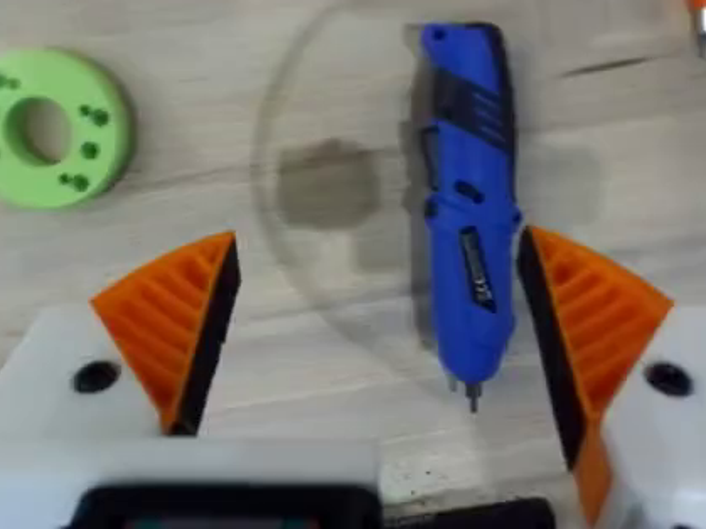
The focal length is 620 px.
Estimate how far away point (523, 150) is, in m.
0.366
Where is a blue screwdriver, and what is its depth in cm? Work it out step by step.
Location: (467, 135)
Opposite edges: (463, 24), (479, 396)
Apparent size = sqrt((479 - 463)^2 + (396 - 24)^2) = 372 px
Real size: about 21.2 cm
Distance = focal length * real size / apparent size = 620 * 21.2 / 372 = 35.3 cm
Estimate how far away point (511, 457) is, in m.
0.410
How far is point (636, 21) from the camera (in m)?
0.351
